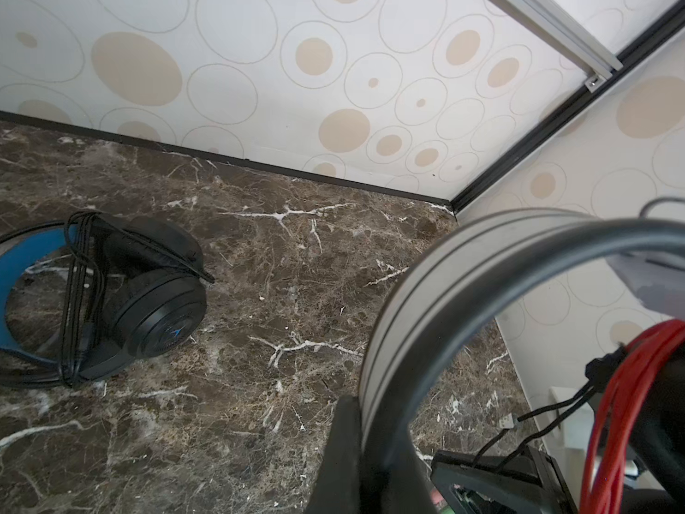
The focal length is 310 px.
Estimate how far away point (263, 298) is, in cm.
47.5
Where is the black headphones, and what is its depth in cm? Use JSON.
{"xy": [125, 328], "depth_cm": 30.5}
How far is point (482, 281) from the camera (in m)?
0.060
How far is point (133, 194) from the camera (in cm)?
45.1
